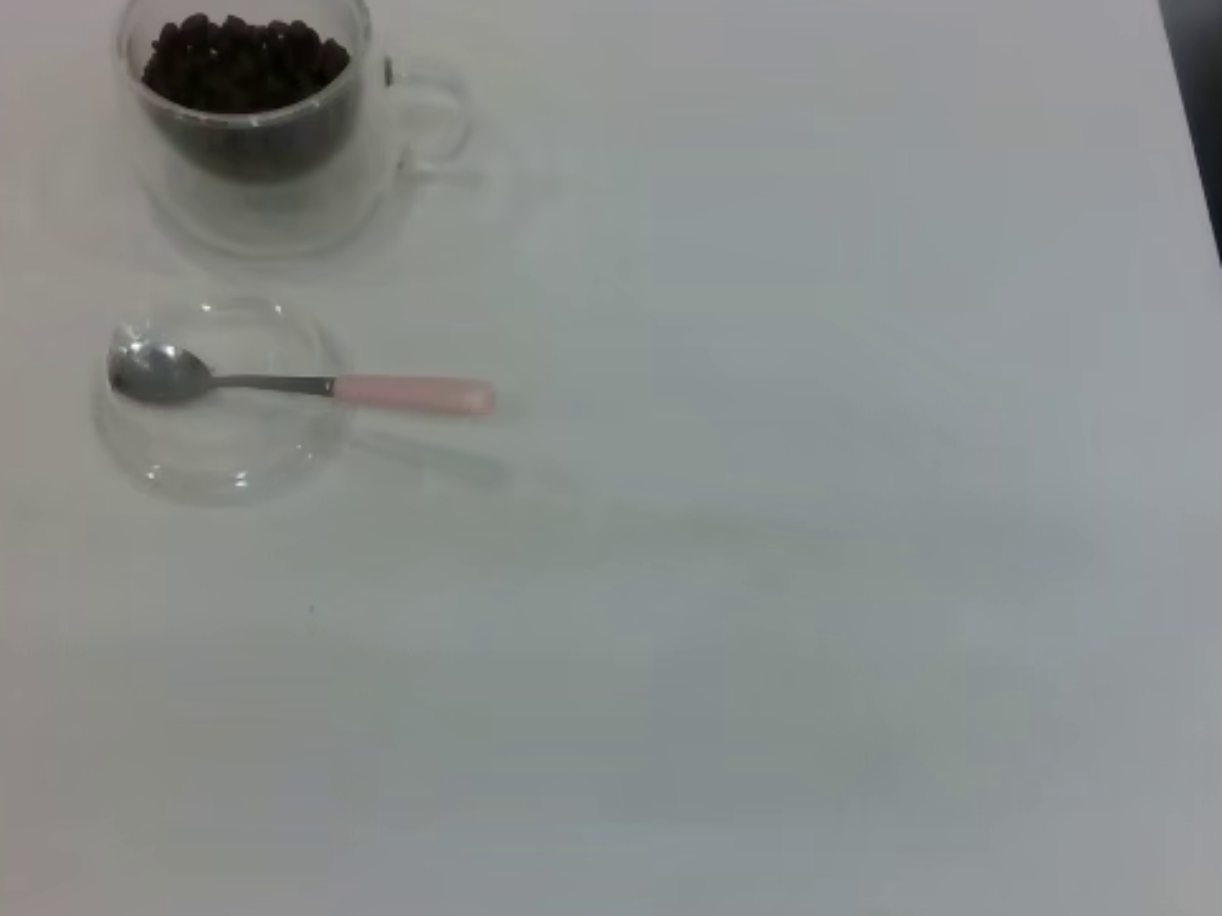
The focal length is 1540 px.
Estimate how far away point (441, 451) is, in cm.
54.4
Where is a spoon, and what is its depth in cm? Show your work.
Location: (155, 373)
Edge pixels: (110, 367), (487, 413)
Size in the image = sqrt((487 - 110)^2 + (413 - 367)^2) = 380 px
Actual size: about 13.4 cm
Distance from the camera = focal length * actual size / size in the image = 1540 * 13.4 / 380 = 54.3 cm
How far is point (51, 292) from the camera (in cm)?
56.5
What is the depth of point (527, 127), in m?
0.618
